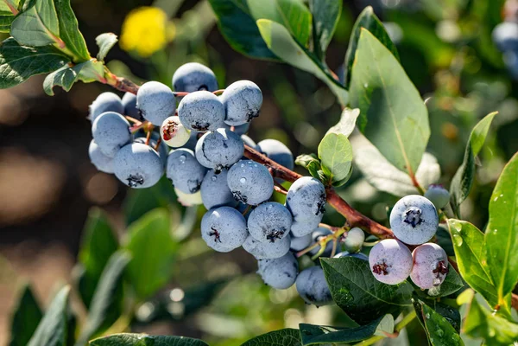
<question>Determine the length of the cluster of blueberries at <247, 182>. (in m) Format: JSON</question>
<answer>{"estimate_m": 0.113}</answer>
<question>Compared to 0.07 m, is the yellow flower wider? Format: JSON</question>
<answer>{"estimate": false}</answer>
<question>Is the width of the leaf with serrated edge at <388, 105> above 0.045 m? Format: JSON</question>
<answer>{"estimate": false}</answer>
<question>I'm trying to tell which is farther from the camera, the green leaf at <503, 230> or the leaf with serrated edge at <388, 105>. Format: JSON</question>
<answer>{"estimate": "leaf with serrated edge"}</answer>
<question>Okay, and how long is the green leaf at <503, 230> (m)? Format: JSON</question>
<answer>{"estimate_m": 0.043}</answer>
<question>How far does the leaf with serrated edge at <388, 105> extend at its longest (m)? Format: JSON</question>
<answer>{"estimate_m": 0.051}</answer>
<question>How long would a straight line from the green leaf at <503, 230> to the cluster of blueberries at <247, 182> be (m)? Format: JSON</question>
<answer>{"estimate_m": 0.075}</answer>
